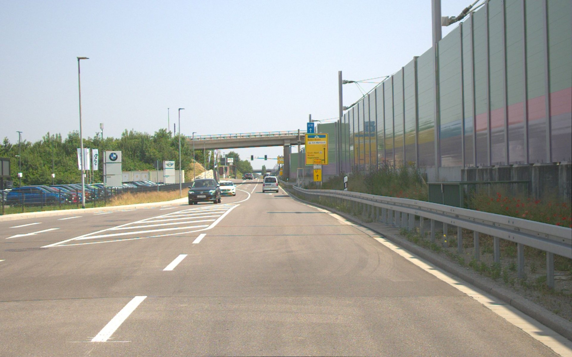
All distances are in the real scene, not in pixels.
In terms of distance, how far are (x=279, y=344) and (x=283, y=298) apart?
3290 mm

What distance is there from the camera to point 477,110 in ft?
103

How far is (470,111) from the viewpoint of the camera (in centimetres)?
3236

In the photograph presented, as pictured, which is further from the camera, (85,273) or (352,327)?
(85,273)

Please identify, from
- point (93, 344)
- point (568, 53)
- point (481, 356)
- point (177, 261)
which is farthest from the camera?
point (568, 53)

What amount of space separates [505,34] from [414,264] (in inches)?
518

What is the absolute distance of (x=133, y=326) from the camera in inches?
375

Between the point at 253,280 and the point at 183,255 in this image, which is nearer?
the point at 253,280

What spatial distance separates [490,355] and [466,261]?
7.22 meters

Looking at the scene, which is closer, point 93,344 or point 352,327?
point 93,344

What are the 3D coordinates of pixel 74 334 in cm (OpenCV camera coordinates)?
(-188, 142, 915)

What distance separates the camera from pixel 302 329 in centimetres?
940

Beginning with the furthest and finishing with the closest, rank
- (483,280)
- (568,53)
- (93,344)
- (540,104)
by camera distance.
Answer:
1. (540,104)
2. (568,53)
3. (483,280)
4. (93,344)

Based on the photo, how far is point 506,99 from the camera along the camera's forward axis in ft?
90.3

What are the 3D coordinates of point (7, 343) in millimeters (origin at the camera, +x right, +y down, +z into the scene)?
(-2345, 1425, 8656)

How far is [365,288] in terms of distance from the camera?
1244cm

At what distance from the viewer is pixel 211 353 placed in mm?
8130

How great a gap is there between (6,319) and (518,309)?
5262 mm

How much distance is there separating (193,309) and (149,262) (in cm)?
586

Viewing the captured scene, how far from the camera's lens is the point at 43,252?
63.5 feet

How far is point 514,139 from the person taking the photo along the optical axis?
1046 inches

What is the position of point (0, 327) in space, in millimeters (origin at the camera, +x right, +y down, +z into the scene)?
(-2669, 1426, 9600)

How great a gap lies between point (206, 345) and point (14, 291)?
505 cm
